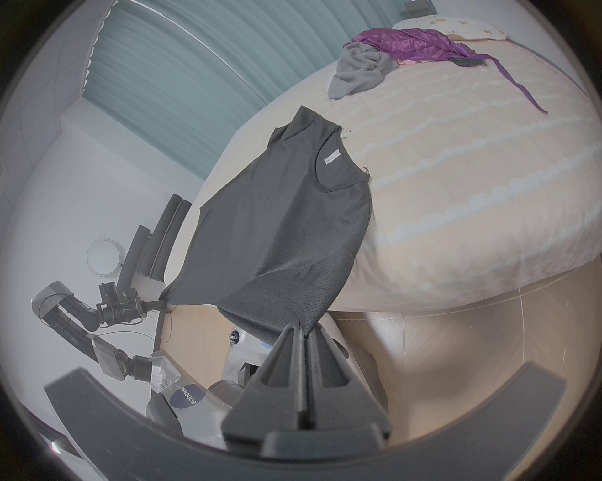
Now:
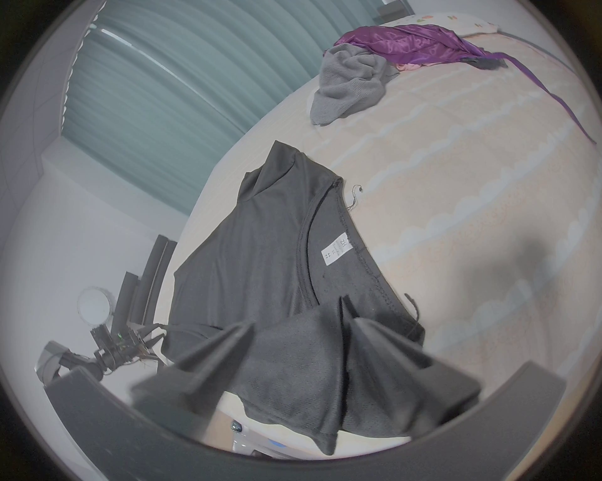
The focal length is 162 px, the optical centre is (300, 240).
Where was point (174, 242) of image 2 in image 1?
[187, 201]
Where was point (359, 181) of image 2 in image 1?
[350, 127]
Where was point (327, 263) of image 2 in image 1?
[327, 163]
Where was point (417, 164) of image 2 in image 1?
[383, 119]
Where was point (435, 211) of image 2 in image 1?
[385, 137]
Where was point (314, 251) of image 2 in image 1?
[320, 160]
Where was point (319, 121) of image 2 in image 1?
[334, 96]
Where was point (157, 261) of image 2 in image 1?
[171, 218]
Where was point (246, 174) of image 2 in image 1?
[275, 129]
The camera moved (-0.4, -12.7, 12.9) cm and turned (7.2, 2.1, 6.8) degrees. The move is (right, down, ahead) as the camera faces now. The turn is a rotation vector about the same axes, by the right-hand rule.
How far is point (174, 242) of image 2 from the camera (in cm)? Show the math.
In image 1: (187, 201)
Lens distortion: too large to triangulate
Depth by eye: about 195.6 cm
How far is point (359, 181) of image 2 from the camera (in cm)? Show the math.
In image 1: (350, 127)
Lens distortion: too large to triangulate
Depth by eye: about 17.6 cm
